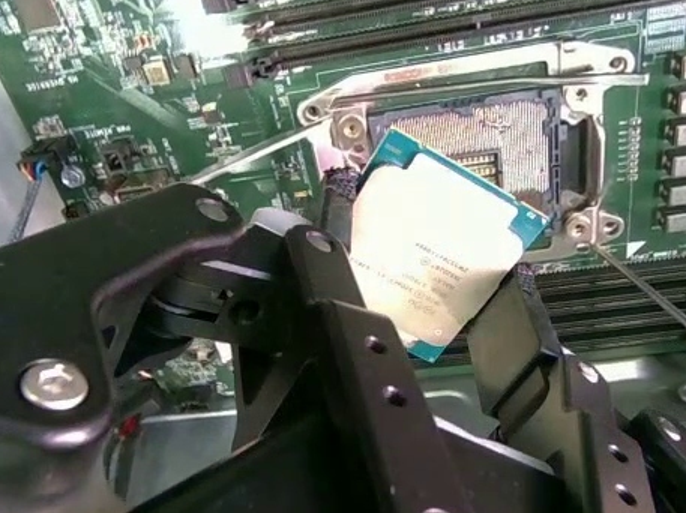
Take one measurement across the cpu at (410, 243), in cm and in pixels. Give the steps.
Real size ≈ 4.3 cm
Edge pixels: (353, 209), (493, 293)
Size in pixels = √((493 - 353)² + (293 - 209)²) = 163 px
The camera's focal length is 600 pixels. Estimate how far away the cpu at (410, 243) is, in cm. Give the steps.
Distance = focal length × real size / size in pixels = 600 × 4.3 / 163 = 15.8 cm
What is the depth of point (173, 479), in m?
0.23
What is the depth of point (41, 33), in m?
0.18
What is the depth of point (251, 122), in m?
0.19
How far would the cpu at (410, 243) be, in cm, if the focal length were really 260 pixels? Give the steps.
Distance = focal length × real size / size in pixels = 260 × 4.3 / 163 = 6.9 cm
